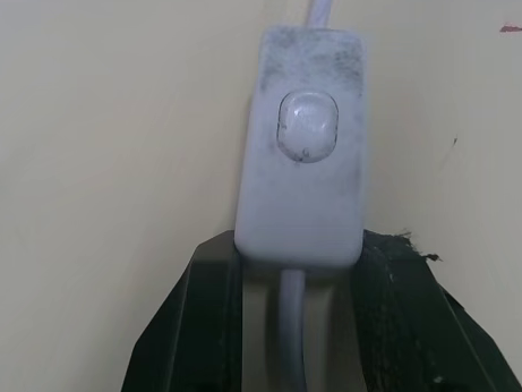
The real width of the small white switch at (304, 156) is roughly 11mm.
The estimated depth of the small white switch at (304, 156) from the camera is 85mm.
